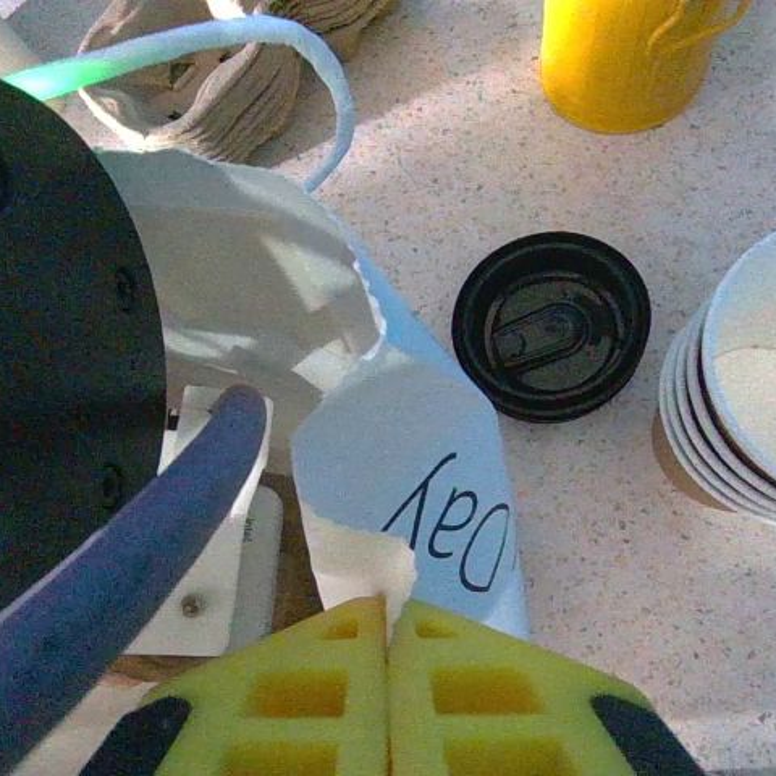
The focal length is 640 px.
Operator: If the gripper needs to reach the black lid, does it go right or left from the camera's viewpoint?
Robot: right
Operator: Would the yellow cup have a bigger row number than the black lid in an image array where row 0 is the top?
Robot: no
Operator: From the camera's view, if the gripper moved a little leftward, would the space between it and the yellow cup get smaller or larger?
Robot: larger
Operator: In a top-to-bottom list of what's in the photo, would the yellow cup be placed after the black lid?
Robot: no
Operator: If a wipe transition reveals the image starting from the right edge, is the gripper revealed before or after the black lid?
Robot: after
